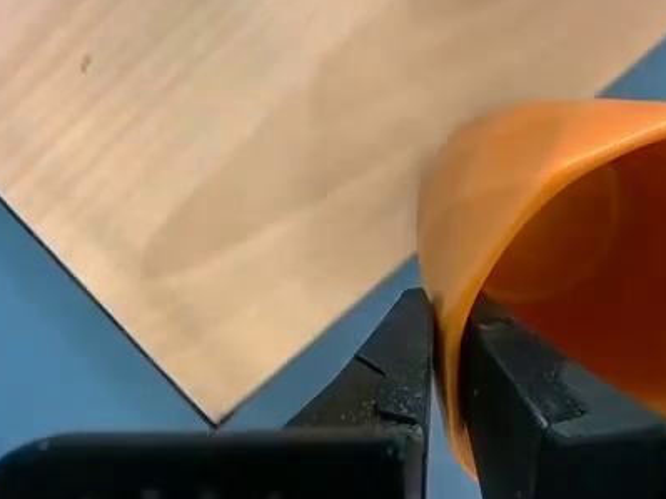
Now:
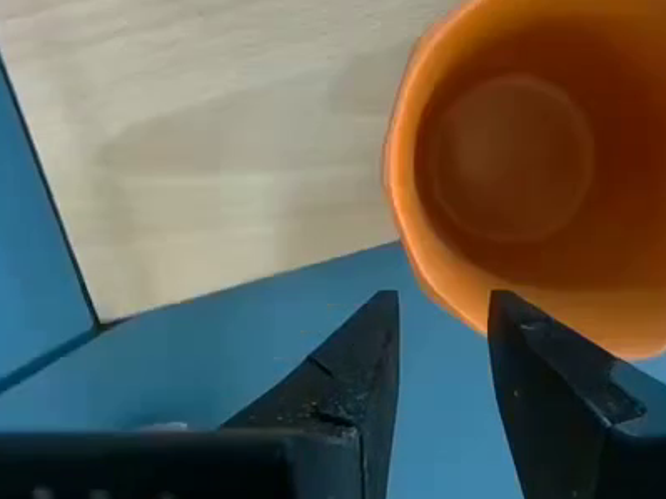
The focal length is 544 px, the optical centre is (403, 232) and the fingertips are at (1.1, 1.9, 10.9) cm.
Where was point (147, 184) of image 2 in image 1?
[189, 277]
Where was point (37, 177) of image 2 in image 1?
[93, 306]
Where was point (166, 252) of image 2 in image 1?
[235, 336]
